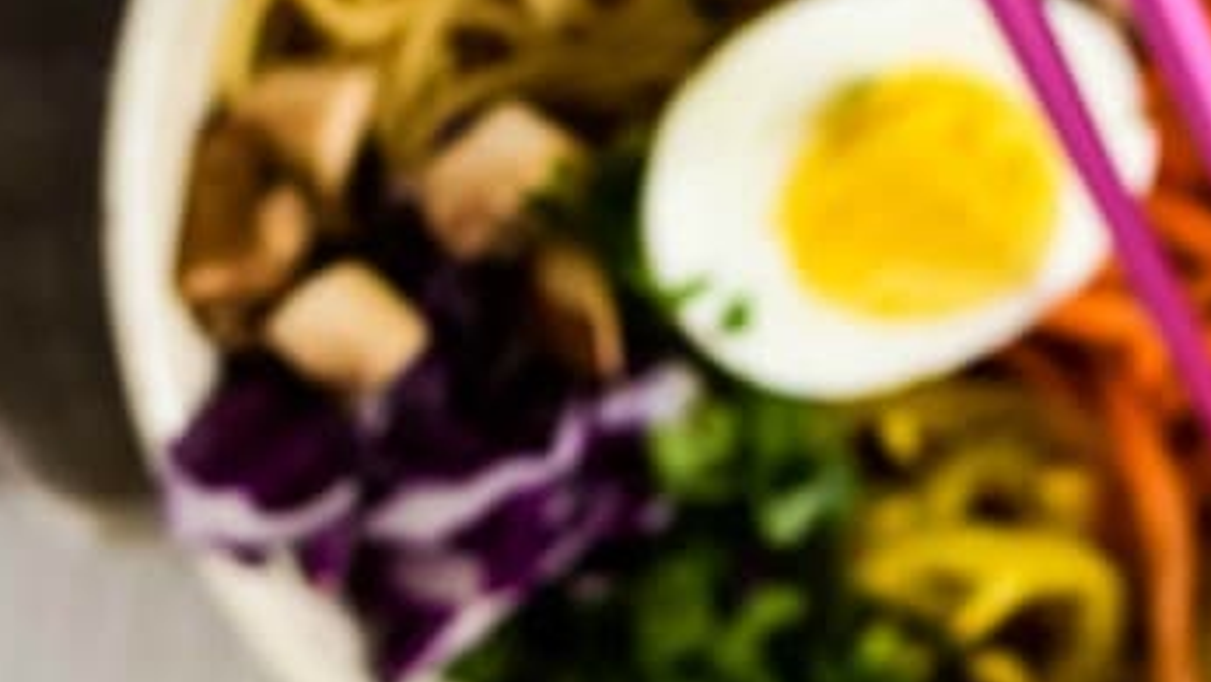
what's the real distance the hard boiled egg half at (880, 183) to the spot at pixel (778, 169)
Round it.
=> About 0.01 metres.
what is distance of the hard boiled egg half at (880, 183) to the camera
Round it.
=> About 0.65 metres.
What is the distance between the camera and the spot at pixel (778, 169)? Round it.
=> About 0.65 metres.
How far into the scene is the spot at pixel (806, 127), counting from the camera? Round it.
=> About 0.65 metres.
